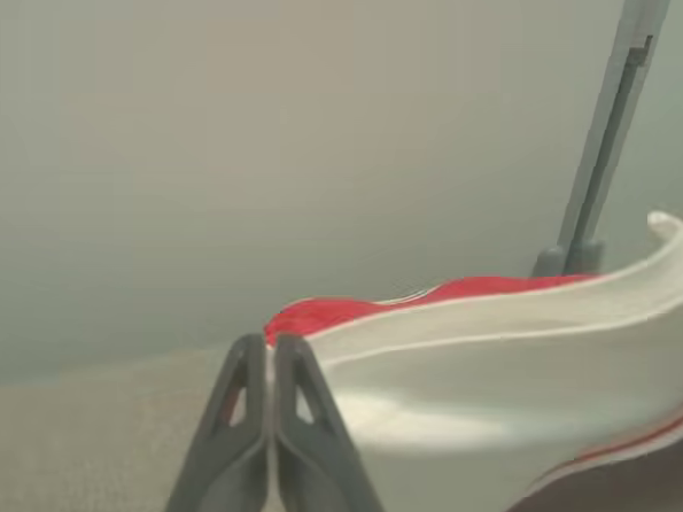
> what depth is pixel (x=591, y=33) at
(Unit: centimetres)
About 57.6 centimetres from the camera.
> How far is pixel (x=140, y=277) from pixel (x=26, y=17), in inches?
My estimate is 8.9 inches.
